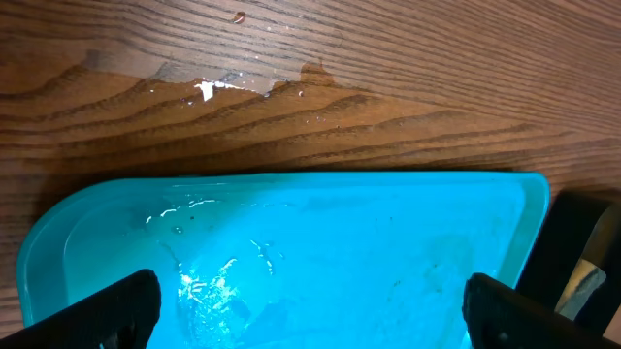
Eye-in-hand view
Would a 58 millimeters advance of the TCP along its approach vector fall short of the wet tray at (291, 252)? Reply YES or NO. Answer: YES
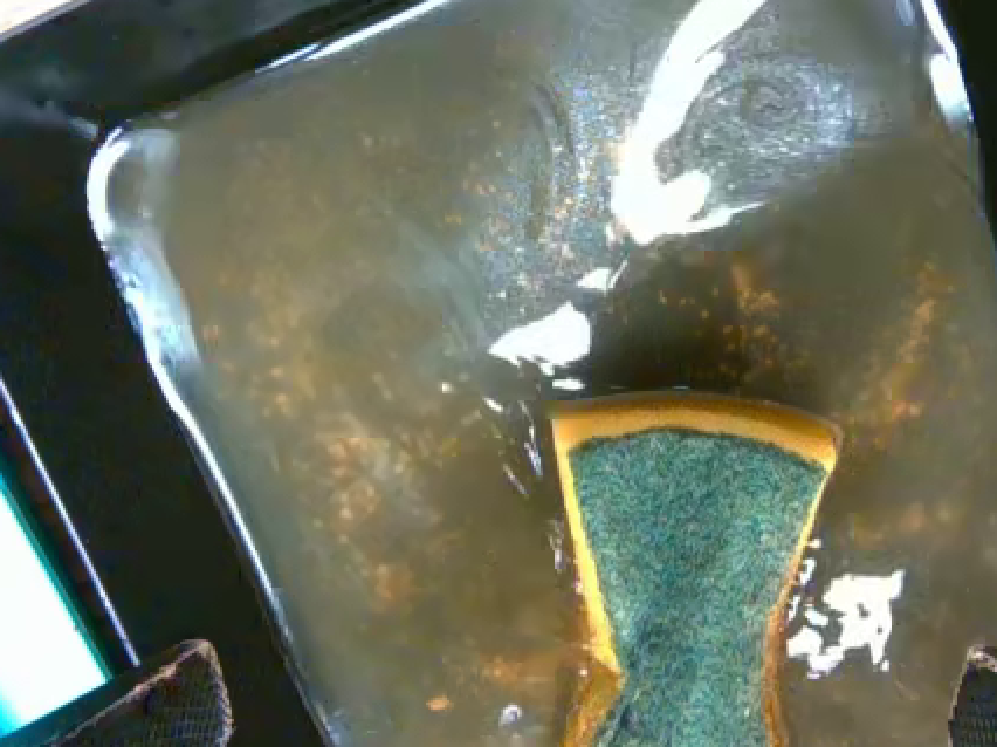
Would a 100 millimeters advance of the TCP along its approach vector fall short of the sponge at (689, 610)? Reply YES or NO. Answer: NO
